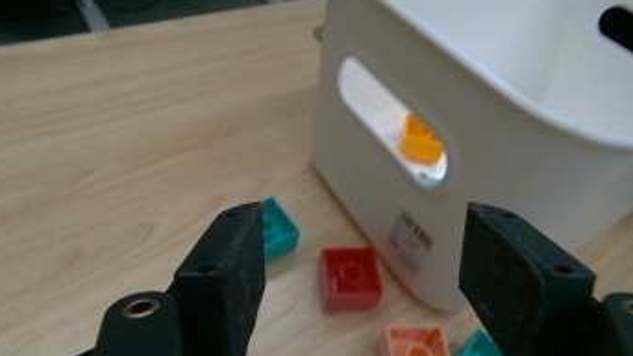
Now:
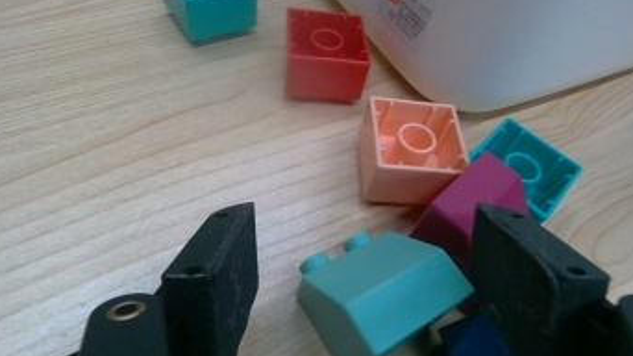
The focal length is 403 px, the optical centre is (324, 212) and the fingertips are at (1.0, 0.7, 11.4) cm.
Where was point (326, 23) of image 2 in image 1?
[350, 258]
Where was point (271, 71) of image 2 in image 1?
[310, 284]
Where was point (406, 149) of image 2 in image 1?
out of view
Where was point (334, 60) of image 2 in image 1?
[357, 293]
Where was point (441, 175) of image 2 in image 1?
out of view
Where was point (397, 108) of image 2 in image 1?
[404, 333]
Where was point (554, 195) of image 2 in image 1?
out of view
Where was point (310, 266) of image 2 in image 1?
out of view
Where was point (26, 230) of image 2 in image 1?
out of view
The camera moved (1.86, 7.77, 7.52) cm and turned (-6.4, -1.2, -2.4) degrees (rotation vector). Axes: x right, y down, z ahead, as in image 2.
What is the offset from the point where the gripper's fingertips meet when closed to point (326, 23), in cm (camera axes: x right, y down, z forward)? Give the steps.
Same point in image 1: (350, 258)
Lens distortion: small
With the camera's turn undone = (350, 258) rotated by (6.4, 1.2, 2.4) degrees = (357, 214)
Disparity in y = 214 - 23 = 191 px
Pixels from centre = 214 - 212 = 2 px
Depth = (focal length · move down - pixels from centre · move ahead) / disparity = (403 · 7.77 - 2 · 7.52) / 191 = (3131.31 - 15.04) / 191 = 3116.27 / 191 = 16.3 cm
Right of the camera = (x - centre x) · depth / focal length = (326 - 324) · 16.3 / 403 = 0.1 cm
Down from the camera = (y - centre y) · depth / focal length = (23 - 212) · 16.3 / 403 = -7.6 cm
From the fingertips = (right, down, depth) - fingertips = (0.1, -7.6, 16.3) - (1.0, 0.7, 11.4) = (-0.9, -8.3, 4.9) cm
Between the fingers? no
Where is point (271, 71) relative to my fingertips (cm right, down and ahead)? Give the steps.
Same point in image 1: (310, 284)
Lens distortion: small
With the camera's turn undone = (310, 284) rotated by (6.4, 1.2, 2.4) degrees = (317, 238)
Disparity in y = 238 - 71 = 167 px
Pixels from centre = 238 - 212 = 26 px
Depth = (focal length · move down - pixels from centre · move ahead) / disparity = (403 · 7.77 - 26 · 7.52) / 167 = (3131.31 - 195.52) / 167 = 2935.79 / 167 = 17.6 cm
Right of the camera = (x - centre x) · depth / focal length = (271 - 324) · 17.6 / 403 = -2.3 cm
Down from the camera = (y - centre y) · depth / focal length = (71 - 212) · 17.6 / 403 = -6.2 cm
From the fingertips = (right, down, depth) - fingertips = (-2.3, -6.2, 17.6) - (1.0, 0.7, 11.4) = (-3.3, -6.9, 6.2) cm
Between the fingers? no
